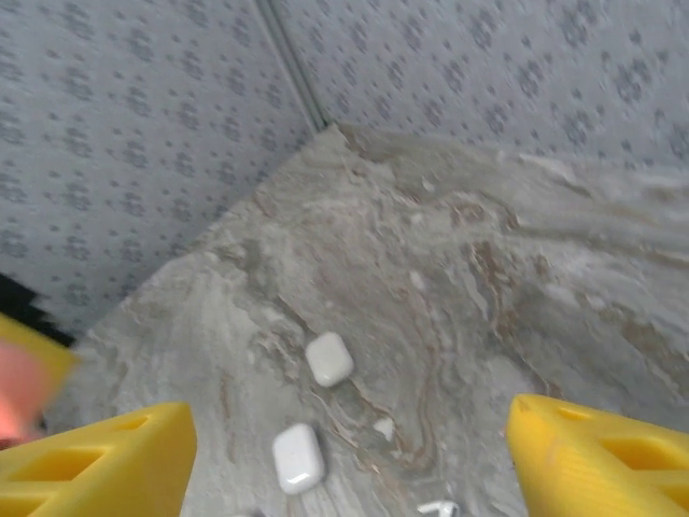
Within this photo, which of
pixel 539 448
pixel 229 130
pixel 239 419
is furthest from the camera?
pixel 229 130

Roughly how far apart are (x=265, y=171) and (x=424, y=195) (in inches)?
16.01

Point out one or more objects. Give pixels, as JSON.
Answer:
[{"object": "white earbud", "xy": [440, 506]}]

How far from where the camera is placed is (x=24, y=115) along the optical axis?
23.52 inches

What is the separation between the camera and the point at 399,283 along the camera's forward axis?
20.02 inches

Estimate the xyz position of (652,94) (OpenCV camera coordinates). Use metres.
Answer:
(0.325, -0.173, 0.441)

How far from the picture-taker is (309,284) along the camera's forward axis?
0.57m

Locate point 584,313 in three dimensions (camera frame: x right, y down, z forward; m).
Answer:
(0.225, 0.053, 0.395)

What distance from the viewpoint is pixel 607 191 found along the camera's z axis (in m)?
0.48

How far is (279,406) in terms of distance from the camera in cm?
45.4

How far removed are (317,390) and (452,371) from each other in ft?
0.47

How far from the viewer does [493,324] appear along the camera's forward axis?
0.42m

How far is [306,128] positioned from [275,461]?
0.70m

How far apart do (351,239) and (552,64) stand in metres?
0.33

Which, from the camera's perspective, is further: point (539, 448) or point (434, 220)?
point (434, 220)

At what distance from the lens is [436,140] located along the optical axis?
0.69 metres

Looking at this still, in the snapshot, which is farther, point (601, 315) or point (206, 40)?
point (206, 40)

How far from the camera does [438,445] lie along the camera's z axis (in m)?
0.37
